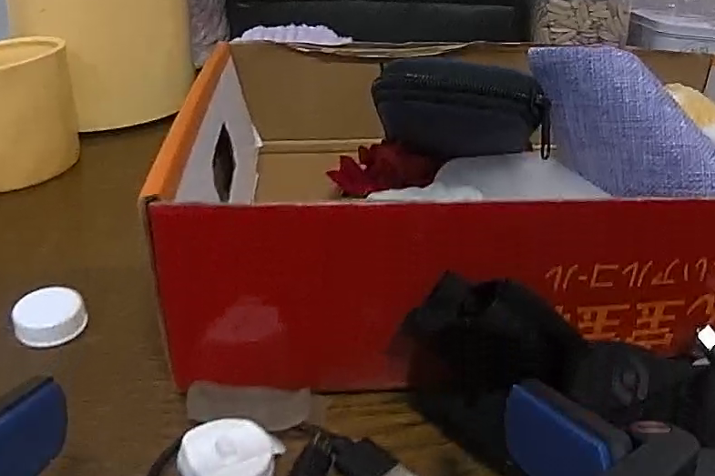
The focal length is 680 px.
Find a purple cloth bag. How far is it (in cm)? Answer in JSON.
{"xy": [634, 124], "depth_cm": 23.8}
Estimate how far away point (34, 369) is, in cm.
23.6
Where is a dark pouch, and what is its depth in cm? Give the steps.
Pixel: (456, 106)
Edge pixels: (376, 111), (548, 111)
Apparent span = 548 - 376 = 172 px
True span ~ 7.0 cm
Distance from the camera = focal length * true span / apparent span = 680 * 7.0 / 172 = 27.7 cm
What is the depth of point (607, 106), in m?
0.242
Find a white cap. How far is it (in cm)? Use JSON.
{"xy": [51, 317], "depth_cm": 25.0}
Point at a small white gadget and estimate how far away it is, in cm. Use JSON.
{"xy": [224, 462], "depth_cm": 18.2}
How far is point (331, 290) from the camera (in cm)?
19.8
